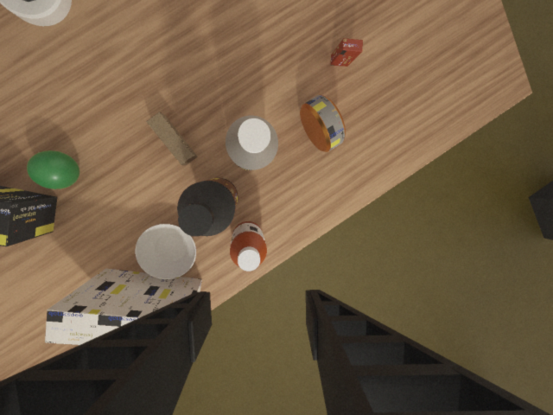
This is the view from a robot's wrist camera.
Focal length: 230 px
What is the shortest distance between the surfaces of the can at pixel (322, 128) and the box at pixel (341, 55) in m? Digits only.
0.073
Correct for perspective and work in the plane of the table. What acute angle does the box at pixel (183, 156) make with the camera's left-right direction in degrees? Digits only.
54
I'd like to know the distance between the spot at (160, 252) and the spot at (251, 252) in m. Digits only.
0.196
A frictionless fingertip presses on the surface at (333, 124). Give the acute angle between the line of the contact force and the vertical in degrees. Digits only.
11
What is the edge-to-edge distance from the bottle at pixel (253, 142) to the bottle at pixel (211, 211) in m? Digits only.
0.031
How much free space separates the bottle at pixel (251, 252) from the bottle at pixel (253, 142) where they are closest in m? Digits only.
0.093
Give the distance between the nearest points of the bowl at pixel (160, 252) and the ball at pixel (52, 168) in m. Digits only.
0.125
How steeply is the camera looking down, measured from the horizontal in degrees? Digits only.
78
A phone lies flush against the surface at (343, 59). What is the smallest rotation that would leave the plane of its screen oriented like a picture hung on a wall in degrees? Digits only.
0
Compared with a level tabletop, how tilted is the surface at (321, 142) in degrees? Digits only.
89
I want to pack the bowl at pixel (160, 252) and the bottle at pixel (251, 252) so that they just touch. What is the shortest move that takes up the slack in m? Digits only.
0.060
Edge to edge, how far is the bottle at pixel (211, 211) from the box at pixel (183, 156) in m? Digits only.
0.042
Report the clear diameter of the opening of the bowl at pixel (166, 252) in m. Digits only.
0.093
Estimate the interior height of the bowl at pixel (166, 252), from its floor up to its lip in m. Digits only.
0.023
